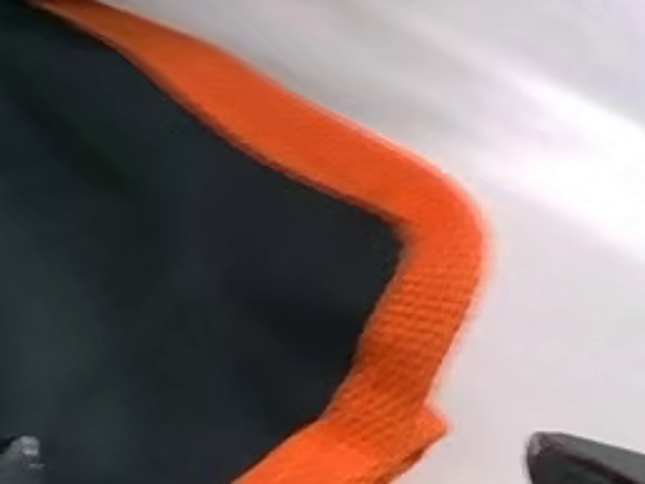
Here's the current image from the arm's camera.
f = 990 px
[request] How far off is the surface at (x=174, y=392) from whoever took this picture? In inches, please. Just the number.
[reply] 4.6
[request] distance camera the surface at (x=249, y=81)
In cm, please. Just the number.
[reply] 15.1
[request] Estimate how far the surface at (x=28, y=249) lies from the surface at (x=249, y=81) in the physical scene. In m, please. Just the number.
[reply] 0.045
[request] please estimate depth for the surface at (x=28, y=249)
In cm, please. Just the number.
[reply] 12.5
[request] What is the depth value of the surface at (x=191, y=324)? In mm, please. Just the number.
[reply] 124
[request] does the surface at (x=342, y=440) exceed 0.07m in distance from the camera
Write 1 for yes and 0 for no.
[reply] 1
